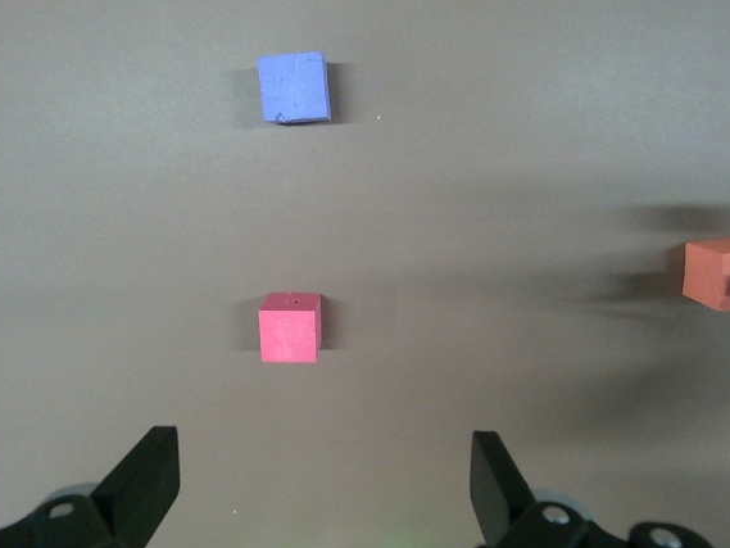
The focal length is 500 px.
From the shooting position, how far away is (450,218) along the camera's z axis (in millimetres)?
554

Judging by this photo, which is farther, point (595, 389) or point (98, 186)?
point (595, 389)

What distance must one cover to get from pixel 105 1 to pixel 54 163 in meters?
0.179

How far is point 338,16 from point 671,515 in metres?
0.733

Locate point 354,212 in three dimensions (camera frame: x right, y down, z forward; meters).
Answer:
(-0.012, -0.068, 0.552)

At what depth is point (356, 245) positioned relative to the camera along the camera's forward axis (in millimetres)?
562

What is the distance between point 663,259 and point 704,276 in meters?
0.044

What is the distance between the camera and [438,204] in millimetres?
550

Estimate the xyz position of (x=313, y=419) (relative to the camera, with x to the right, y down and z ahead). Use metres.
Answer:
(-0.064, 0.180, 0.618)

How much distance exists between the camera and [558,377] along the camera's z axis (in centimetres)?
60.3

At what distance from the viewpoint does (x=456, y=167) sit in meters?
0.540

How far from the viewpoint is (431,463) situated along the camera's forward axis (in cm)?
63.3

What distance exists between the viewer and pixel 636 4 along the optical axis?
19.62 inches

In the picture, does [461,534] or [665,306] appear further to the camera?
[461,534]

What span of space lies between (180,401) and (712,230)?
654 mm

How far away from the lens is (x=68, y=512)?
0.102 meters

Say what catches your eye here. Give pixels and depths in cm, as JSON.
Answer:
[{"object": "orange block", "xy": [721, 274], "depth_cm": 51.2}, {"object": "purple cube", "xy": [295, 86], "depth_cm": 46.2}, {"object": "pinkish-red cube", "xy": [290, 326], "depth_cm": 52.5}]

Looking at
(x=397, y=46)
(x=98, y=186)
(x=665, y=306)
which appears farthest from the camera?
(x=665, y=306)
